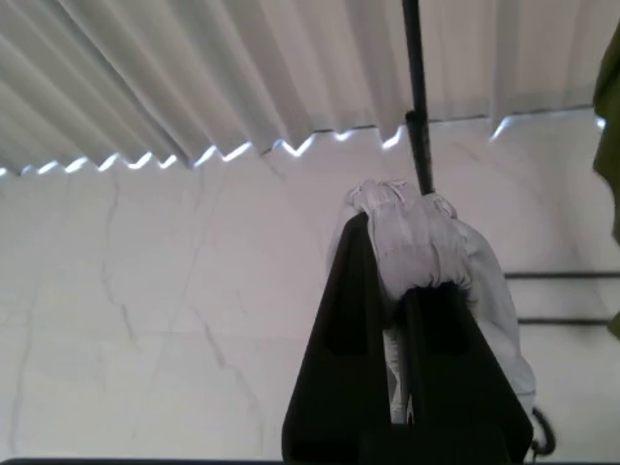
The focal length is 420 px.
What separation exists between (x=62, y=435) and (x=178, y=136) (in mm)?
1154

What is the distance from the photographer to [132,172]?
201.0 cm

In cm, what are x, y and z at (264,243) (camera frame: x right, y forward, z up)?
(-16.5, 156.9, -4.1)

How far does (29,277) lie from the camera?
1.85 meters

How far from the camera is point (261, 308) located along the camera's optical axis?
143.0cm

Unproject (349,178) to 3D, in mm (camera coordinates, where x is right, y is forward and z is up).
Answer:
(153, 1594, 203)

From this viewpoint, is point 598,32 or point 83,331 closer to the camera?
point 598,32

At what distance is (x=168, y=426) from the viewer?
51.02 inches

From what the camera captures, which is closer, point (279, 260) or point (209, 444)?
point (209, 444)

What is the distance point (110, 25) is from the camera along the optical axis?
139.9cm

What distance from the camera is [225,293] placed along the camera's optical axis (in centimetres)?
150.3

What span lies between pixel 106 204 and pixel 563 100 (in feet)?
6.27

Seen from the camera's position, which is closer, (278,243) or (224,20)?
(224,20)

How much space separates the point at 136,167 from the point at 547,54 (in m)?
1.75

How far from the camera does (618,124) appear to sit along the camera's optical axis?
27.39 inches

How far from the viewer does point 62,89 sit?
5.615 feet

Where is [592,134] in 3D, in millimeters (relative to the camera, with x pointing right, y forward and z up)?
(980, 1375, 339)

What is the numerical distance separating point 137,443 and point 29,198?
56.52 inches

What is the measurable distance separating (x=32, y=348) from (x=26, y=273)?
0.39 m

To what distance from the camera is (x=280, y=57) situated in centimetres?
147.9

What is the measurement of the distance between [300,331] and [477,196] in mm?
747
